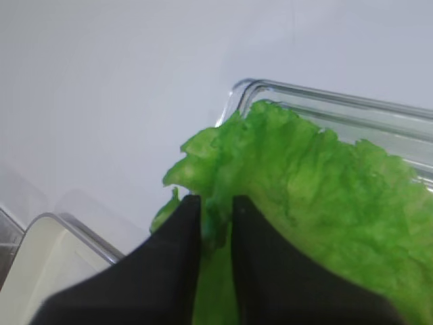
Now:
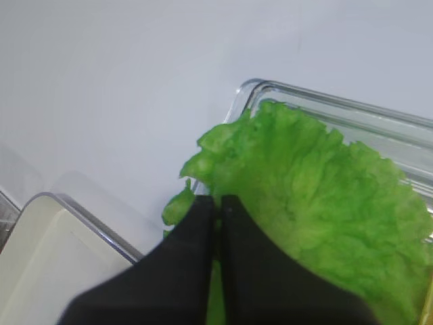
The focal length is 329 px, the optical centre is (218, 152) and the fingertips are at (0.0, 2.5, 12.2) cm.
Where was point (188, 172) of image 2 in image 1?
[173, 180]
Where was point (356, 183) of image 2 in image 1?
[361, 184]
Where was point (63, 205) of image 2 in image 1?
[64, 226]
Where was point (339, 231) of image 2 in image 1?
[345, 235]
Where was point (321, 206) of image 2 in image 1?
[324, 209]
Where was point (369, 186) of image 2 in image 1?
[376, 186]
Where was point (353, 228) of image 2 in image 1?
[359, 232]
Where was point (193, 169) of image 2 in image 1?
[178, 176]
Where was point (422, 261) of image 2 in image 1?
out of view
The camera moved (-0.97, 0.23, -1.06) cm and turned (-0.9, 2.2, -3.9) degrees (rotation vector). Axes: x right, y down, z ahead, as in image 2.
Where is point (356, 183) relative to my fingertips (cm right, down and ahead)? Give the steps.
Match in image 1: (361, 184)
Lens distortion: small
Without the rotation = (361, 184) rotated by (0.9, -2.2, 3.9) degrees = (344, 187)
Parallax in x = 344 - 356 = -12 px
Pixels from centre = 344 - 218 = 126 px
Depth = (focal length · move right - pixels from centre · move ahead) / parallax = (329 · (-0.97) - 126 · (-1.06)) / (-12) = (-319.13 - (-133.56)) / (-12) = -185.57 / (-12) = 15.5 cm
Right of the camera = (x - centre x) · depth / focal length = (356 - 218) · 15.5 / 329 = 6.5 cm
Down from the camera = (y - centre y) · depth / focal length = (183 - 152) · 15.5 / 329 = 1.5 cm
From the fingertips = (right, down, depth) - fingertips = (6.5, 1.5, 15.5) - (0.0, 2.5, 12.2) = (6.5, -1.0, 3.3) cm
Between the fingers? no
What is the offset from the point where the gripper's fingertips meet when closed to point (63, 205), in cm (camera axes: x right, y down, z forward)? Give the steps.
Match in image 1: (64, 226)
Lens distortion: small
Without the rotation = (64, 226) rotated by (0.9, -2.2, 3.9) degrees = (44, 211)
Parallax in x = 44 - 63 = -19 px
Pixels from centre = 44 - 218 = -174 px
Depth = (focal length · move right - pixels from centre · move ahead) / parallax = (329 · (-0.97) - (-174) · (-1.06)) / (-19) = (-319.13 - 184.44) / (-19) = -503.57 / (-19) = 26.5 cm
Right of the camera = (x - centre x) · depth / focal length = (63 - 218) · 26.5 / 329 = -12.5 cm
Down from the camera = (y - centre y) · depth / focal length = (205 - 152) · 26.5 / 329 = 4.3 cm
From the fingertips = (right, down, depth) - fingertips = (-12.5, 4.3, 26.5) - (0.0, 2.5, 12.2) = (-12.5, 1.8, 14.3) cm
Between the fingers? no
